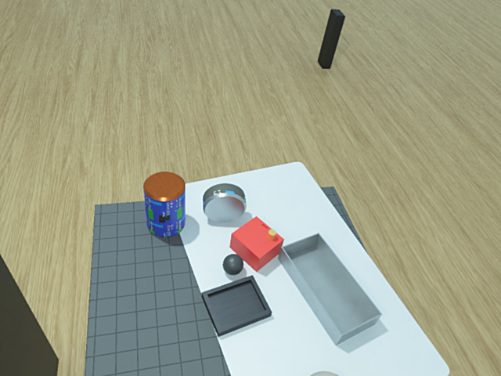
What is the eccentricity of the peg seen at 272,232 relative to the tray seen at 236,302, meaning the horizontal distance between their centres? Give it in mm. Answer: 133 mm
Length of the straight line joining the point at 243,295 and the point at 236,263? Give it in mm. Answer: 56 mm
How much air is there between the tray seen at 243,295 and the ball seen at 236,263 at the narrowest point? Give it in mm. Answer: 11 mm
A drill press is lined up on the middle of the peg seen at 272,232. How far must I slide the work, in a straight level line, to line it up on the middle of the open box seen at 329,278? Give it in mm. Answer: 126 mm
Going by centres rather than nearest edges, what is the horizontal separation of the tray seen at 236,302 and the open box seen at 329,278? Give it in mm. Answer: 165 mm
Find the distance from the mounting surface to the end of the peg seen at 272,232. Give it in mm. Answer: 16 mm
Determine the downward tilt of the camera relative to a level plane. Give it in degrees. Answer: 45 deg
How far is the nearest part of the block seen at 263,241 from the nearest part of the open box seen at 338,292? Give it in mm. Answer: 5 mm
